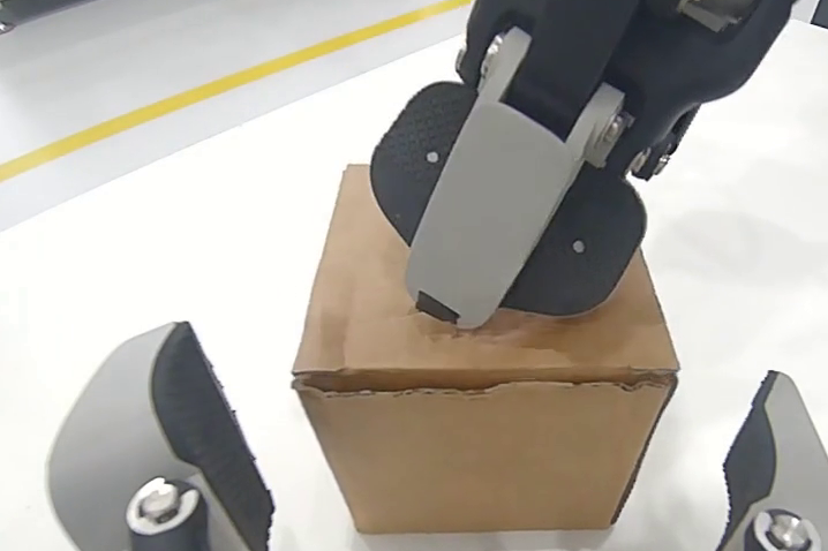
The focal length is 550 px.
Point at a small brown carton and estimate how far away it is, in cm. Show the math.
Position in the image: (483, 414)
Endpoints: (302, 333), (655, 427)
Size in pixels = sqrt((655 - 302)**2 + (427 - 333)**2) = 365 px
Physical size ~ 8.2 cm
Depth = focal length * physical size / size in pixels = 550 * 8.2 / 365 = 12.4 cm
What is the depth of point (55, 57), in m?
1.935
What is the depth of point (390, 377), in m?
0.115
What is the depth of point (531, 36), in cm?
8.4
